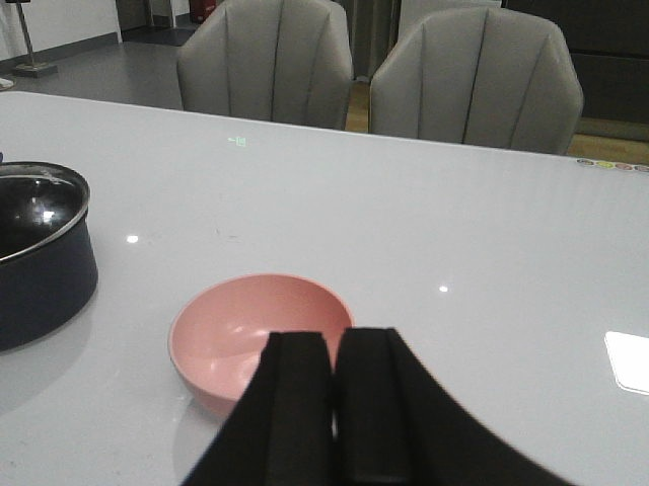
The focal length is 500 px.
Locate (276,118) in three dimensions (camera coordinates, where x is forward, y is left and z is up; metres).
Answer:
(1.352, 0.123, 0.304)

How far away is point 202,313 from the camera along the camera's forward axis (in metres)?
0.397

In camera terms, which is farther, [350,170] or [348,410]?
[350,170]

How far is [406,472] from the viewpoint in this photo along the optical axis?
0.076m

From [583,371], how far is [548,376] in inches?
1.29

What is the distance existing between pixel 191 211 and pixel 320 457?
22.81 inches

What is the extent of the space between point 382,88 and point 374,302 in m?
0.765

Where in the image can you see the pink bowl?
[262, 339]

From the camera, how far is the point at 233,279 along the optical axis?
16.41 inches

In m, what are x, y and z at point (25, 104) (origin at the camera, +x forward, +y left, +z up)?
(0.957, 0.562, 0.240)

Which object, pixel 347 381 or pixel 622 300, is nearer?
pixel 347 381

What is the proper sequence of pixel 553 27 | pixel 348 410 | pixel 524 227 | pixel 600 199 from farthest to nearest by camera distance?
pixel 553 27, pixel 600 199, pixel 524 227, pixel 348 410

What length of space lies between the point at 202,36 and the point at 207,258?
2.930 feet

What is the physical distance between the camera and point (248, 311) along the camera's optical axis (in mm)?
421

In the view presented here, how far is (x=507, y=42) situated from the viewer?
3.682 feet

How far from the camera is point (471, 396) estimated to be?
0.392m

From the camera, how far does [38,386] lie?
1.288ft

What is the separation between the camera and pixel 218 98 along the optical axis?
4.298 ft
